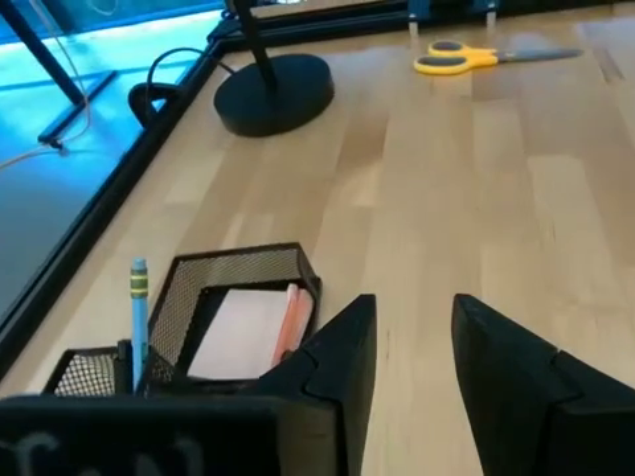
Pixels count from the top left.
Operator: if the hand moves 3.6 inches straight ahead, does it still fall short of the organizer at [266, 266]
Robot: Yep.
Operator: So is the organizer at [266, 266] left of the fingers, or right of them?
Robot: left
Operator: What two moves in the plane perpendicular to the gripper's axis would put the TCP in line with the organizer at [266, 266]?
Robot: 3.6 inches left, 3.0 inches down.
